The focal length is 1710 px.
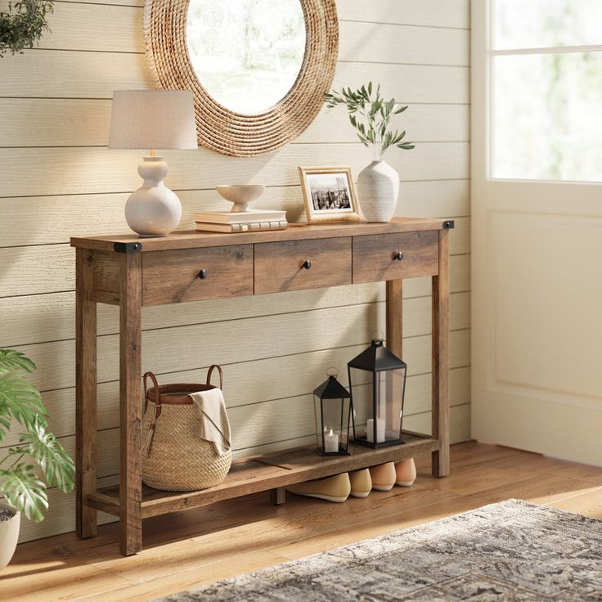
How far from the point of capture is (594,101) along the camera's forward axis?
6.31m

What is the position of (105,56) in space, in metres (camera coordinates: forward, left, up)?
(5.19, 0.59, 0.74)

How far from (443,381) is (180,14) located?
65.6 inches

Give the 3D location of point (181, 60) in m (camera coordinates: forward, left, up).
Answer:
(5.38, 0.38, 0.75)

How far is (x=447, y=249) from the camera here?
602cm

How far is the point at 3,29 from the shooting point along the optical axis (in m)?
4.63

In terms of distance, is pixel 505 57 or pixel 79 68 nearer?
pixel 79 68

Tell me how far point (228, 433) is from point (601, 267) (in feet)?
5.88

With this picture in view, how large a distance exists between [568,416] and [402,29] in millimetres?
1602

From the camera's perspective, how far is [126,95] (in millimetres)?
4851

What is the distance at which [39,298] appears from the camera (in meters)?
5.10

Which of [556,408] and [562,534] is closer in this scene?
[562,534]

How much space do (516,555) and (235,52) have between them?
1947 mm

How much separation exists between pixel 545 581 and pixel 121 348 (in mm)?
1341

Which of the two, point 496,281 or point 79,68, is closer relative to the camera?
point 79,68

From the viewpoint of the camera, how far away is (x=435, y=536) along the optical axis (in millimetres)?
5044

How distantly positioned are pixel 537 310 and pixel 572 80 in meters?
0.90

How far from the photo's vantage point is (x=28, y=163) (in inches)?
197

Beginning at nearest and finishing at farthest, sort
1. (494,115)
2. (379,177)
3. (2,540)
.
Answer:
(2,540) < (379,177) < (494,115)

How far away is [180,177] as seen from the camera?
5517 mm

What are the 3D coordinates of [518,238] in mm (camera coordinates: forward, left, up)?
(6694, -849, 245)

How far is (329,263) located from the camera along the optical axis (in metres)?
5.46

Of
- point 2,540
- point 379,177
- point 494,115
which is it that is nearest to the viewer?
point 2,540
